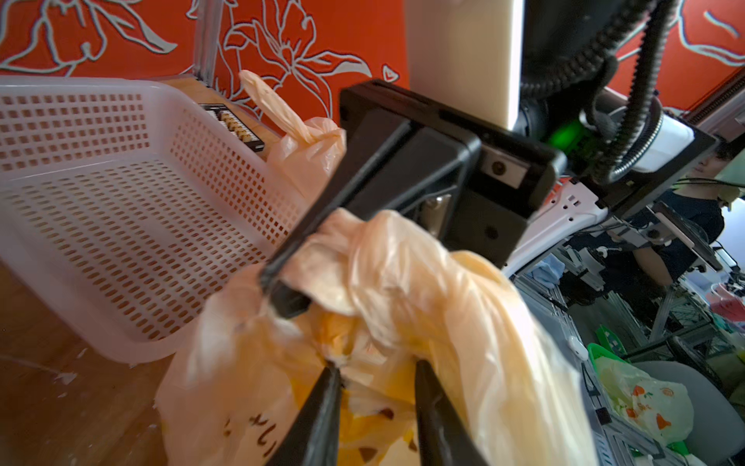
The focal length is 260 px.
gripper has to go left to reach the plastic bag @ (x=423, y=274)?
No.
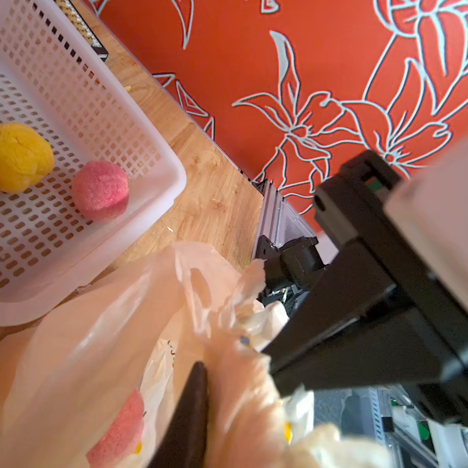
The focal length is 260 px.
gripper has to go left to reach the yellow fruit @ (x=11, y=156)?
Yes.
